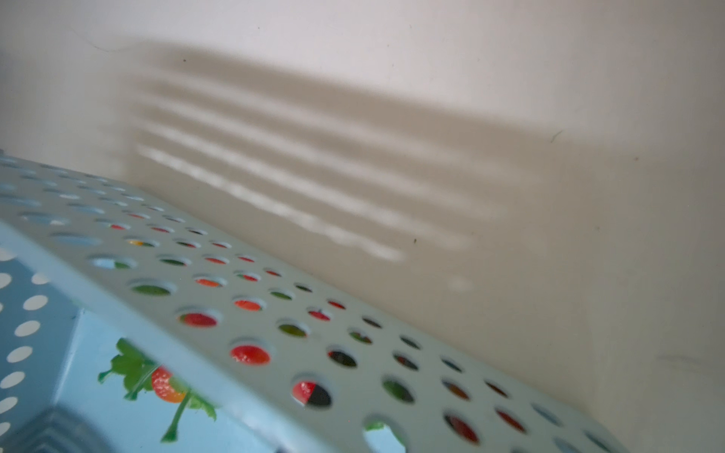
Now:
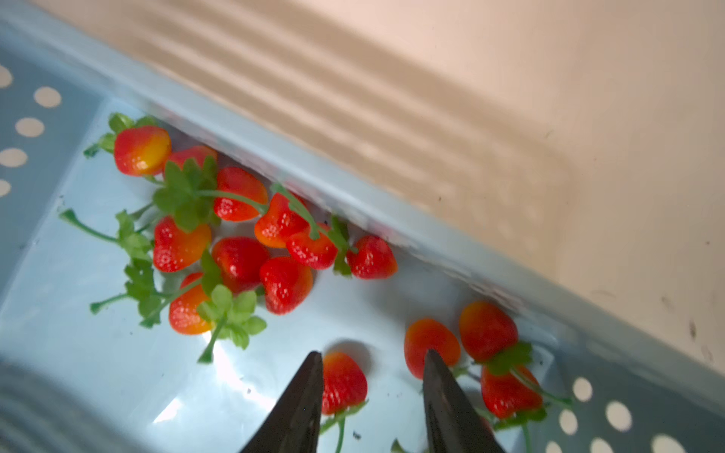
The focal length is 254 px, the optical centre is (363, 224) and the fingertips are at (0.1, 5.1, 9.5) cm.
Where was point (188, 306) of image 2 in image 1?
[164, 377]
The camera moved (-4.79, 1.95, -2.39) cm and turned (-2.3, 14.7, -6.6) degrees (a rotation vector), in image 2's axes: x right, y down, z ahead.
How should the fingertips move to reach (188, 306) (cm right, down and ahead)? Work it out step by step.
Same point in image 1: (164, 377)
Lens distortion: small
With the camera's turn undone = (164, 377) rotated by (2.3, -14.7, 6.6) degrees = (14, 373)
Disparity in x = 14 − 188 = -174 px
Pixels from centre = 14 − 363 = -349 px
Depth = (focal length × move right − pixels from centre × move ahead) ÷ disparity = (254 × (-4.79) − (-349) × (-2.39)) ÷ (-174) = (-1216.66 − 834.11) ÷ (-174) = -2050.77 ÷ (-174) = 11.8 cm
Right of the camera ≈ -8.1 cm
Down from the camera ≈ 3.6 cm
From the fingertips = (right, down, depth) − fingertips = (-8.1, 3.6, 11.8) − (0.1, 5.1, 9.5) = (-8.2, -1.5, 2.3) cm
Between the fingers? no
